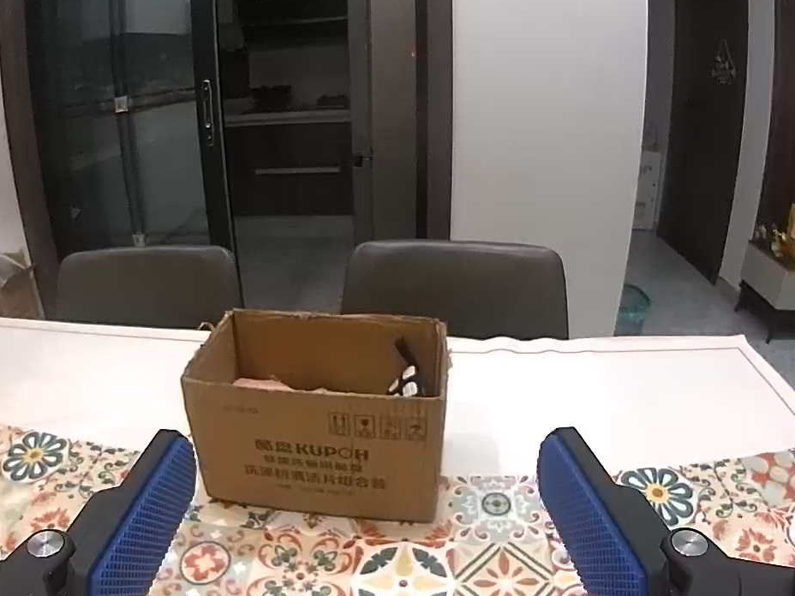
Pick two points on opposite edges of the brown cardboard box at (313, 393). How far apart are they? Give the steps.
Real size ≈ 20.3 cm
Edges: (305, 511), (319, 314)
Size in pixels = √((319 - 305)² + (511 - 314)²) = 197 px
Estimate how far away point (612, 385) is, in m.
0.66
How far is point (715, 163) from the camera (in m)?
2.58
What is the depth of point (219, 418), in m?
0.45
